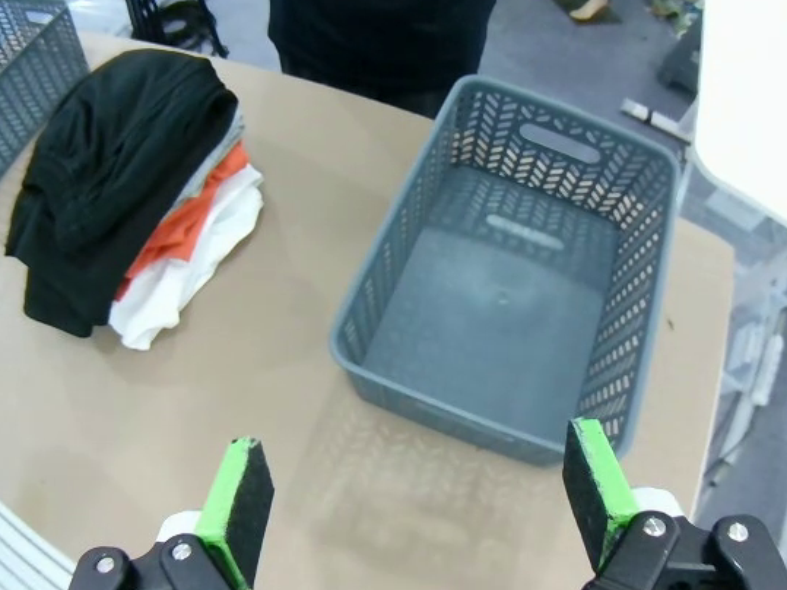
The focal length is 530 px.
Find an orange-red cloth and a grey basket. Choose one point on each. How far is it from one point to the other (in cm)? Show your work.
Orange-red cloth: pixel (175, 235), depth: about 42.7 cm
Grey basket: pixel (497, 319), depth: about 50.4 cm
Offset in the image plane: about 29.7 cm
Depth offset = 50.4 - 42.7 = 7.7 cm
Straight-line distance = sqrt(offset in the image plane^2 + depth offset^2) = sqrt(29.7^2 + 7.7^2) = 30.7 cm
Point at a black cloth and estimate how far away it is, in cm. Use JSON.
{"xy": [121, 146], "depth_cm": 36.5}
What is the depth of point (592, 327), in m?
0.512
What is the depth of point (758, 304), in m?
1.512
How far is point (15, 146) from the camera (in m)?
0.513
